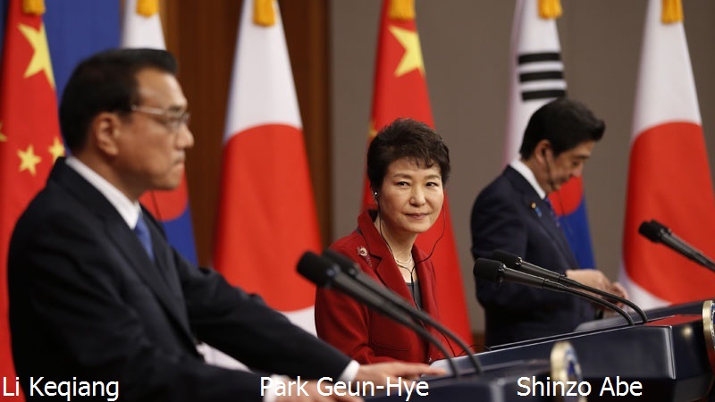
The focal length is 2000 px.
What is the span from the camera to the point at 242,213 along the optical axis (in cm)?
909

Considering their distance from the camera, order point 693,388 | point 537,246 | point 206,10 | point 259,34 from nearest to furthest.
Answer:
point 693,388 < point 537,246 < point 259,34 < point 206,10

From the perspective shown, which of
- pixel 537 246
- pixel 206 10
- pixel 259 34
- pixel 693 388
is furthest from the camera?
pixel 206 10

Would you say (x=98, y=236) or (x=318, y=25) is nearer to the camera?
(x=98, y=236)

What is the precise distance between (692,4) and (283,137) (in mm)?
3931

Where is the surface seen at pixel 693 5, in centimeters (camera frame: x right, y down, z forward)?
(205, -119, 1223)

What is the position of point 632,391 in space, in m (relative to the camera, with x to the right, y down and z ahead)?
(0.64, 0.44, 4.65)

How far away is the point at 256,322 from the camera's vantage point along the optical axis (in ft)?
13.2

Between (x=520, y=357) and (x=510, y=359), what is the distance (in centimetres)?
3

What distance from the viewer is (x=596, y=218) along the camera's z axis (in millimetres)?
12445

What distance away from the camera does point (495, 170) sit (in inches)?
492

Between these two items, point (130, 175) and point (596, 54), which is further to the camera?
point (596, 54)

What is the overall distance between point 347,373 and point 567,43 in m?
8.79

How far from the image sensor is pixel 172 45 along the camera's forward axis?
11570 millimetres

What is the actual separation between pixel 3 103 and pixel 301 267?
4.59 metres

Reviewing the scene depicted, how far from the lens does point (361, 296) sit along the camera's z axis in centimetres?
355

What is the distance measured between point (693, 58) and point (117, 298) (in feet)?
30.1

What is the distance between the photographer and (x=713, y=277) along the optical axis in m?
9.95

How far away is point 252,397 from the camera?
342 centimetres

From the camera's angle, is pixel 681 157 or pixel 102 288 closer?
pixel 102 288

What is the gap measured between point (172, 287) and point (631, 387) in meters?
1.32

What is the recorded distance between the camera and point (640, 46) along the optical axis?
12.4 m

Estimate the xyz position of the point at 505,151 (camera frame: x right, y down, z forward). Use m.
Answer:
(0.75, -0.25, 10.17)
